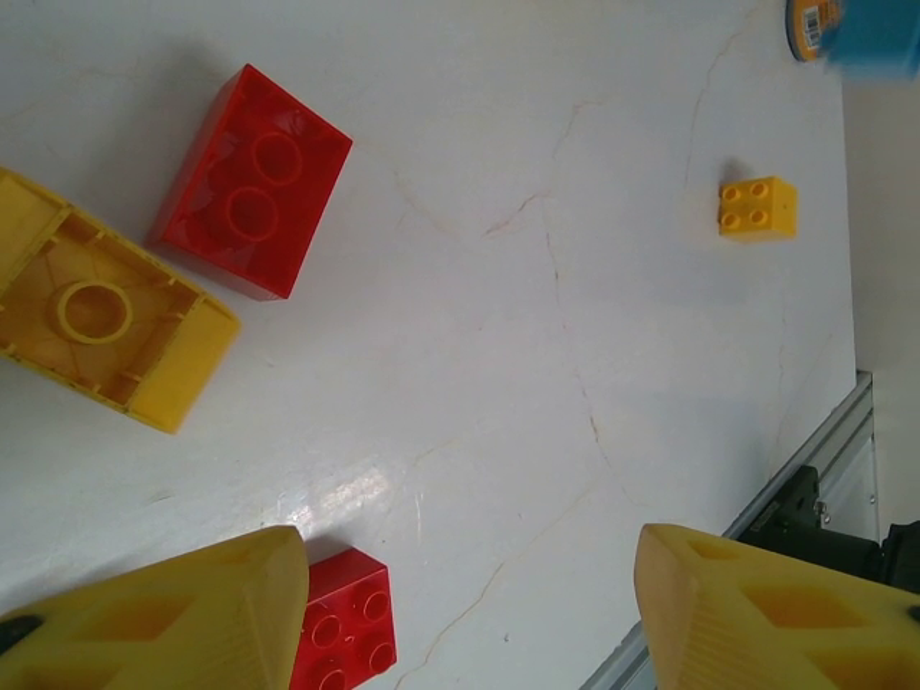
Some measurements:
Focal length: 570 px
Were the yellow brick at x=758, y=209 moved across to the gripper's other side, would it appear left of the gripper in the image? -> yes
To tow the red lego at x=347, y=647 farther from the yellow brick at x=758, y=209, which way should the robot drag it, left or right? -> left
Suppose a depth sensor read the yellow brick at x=758, y=209 as exactly as far away as the red lego at x=347, y=647, and the reading for the red lego at x=347, y=647 was accurate. Was the reading for the yellow brick at x=758, y=209 too high or too low? -> too low
